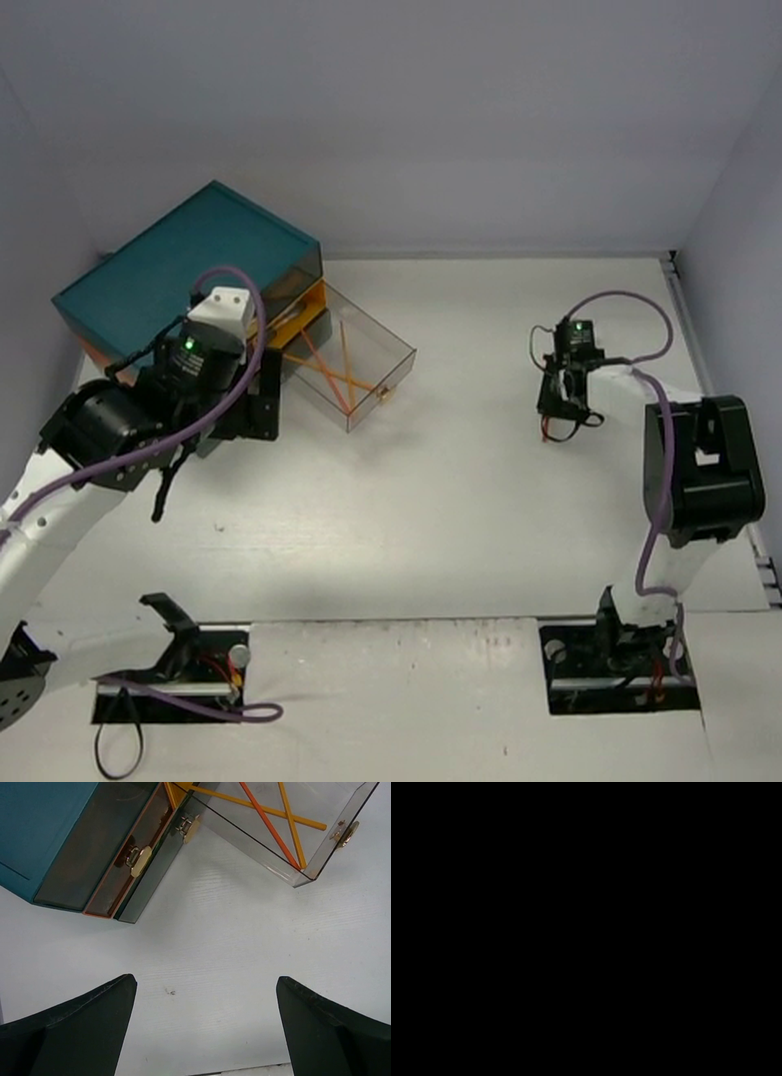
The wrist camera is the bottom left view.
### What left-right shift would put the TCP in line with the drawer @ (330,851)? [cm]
13.6 cm right.

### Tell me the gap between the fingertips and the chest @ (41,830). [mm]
It's 166 mm.

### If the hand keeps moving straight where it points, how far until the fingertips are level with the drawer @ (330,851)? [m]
0.199 m along the approach axis.

